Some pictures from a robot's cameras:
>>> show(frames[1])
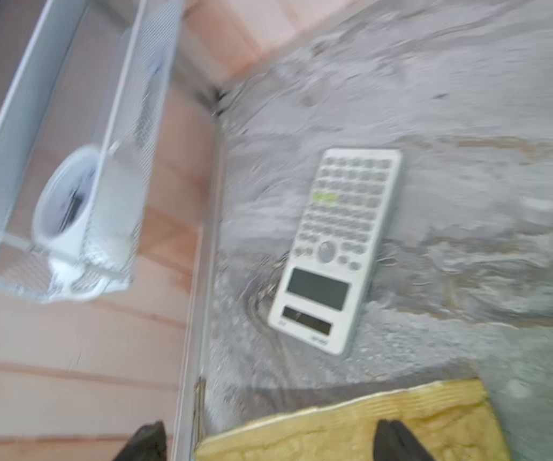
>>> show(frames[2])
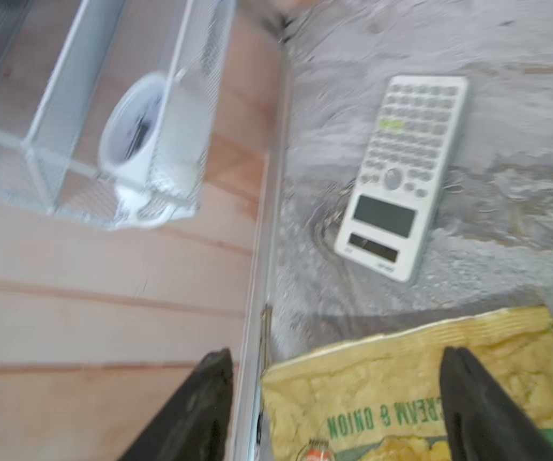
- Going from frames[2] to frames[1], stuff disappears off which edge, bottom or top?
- bottom
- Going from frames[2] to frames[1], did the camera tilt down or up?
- up
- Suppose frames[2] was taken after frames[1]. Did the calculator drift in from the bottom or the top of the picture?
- the bottom
